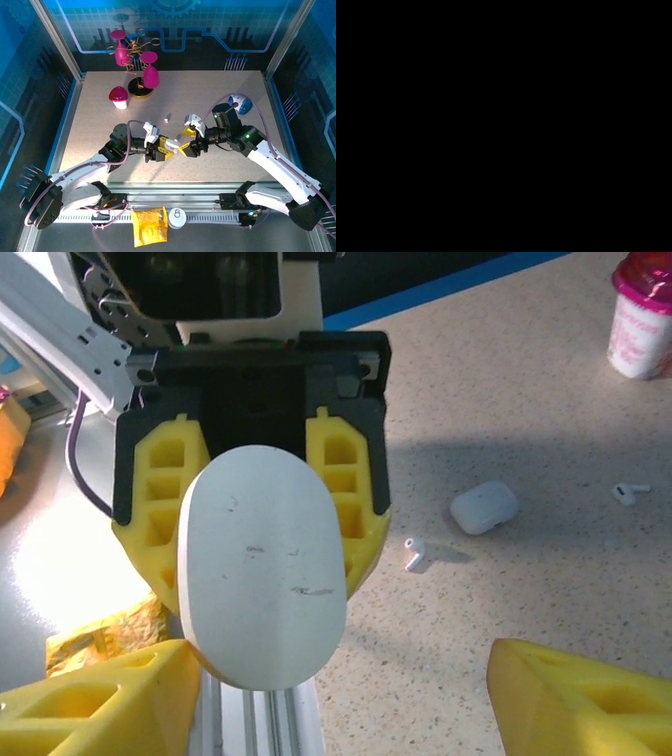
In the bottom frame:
Depth estimate for the pink-lidded cup seen at (x=641, y=315), please.
=> 396 mm
Which is further into the scene, the wireless bluetooth earbuds seen at (x=414, y=546) or the charging case seen at (x=263, y=568)?
=> the wireless bluetooth earbuds
Distance to pixel (x=422, y=325) exceeds distance to pixel (x=384, y=660) by how much?
=> 256 mm
what is distance of pixel (x=24, y=623) to the camera
=> 459 mm
Is the distance from the camera to pixel (x=570, y=570) greater than the distance to pixel (x=163, y=526)? Return a boolean.
=> true
Determine whether pixel (x=416, y=468) or pixel (x=191, y=567) is closer to the camera.
=> pixel (x=191, y=567)
